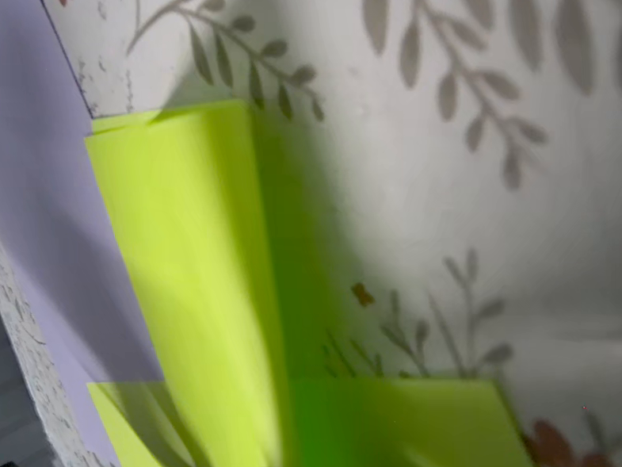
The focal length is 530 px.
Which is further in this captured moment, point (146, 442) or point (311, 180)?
point (146, 442)

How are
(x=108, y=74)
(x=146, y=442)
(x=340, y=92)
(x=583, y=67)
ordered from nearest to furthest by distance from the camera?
(x=583, y=67) < (x=340, y=92) < (x=108, y=74) < (x=146, y=442)

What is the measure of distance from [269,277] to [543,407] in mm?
45

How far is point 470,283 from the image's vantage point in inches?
2.59

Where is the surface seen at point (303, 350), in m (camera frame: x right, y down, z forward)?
(-0.002, 0.020, 0.103)

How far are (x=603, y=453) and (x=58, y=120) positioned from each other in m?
0.171

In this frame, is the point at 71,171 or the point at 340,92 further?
the point at 71,171

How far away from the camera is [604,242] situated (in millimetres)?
51

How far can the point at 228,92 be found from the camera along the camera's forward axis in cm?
9.1

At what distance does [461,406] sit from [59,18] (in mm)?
133

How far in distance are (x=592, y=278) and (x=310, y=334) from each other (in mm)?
55

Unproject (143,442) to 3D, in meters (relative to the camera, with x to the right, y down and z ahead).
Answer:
(-0.073, 0.083, 0.235)

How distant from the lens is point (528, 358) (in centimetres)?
6.4

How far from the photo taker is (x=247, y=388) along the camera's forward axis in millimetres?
102

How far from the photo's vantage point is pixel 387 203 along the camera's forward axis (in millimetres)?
72

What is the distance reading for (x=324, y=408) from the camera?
0.105 metres

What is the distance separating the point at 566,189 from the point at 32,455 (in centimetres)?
84.5

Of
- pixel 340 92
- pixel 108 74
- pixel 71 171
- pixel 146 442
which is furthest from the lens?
pixel 146 442

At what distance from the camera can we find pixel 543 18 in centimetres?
4.8

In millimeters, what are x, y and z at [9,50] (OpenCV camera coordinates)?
(-109, -62, 188)

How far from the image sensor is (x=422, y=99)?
61 millimetres

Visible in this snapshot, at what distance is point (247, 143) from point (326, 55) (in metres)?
0.022

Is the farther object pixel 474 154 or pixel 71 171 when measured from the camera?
pixel 71 171
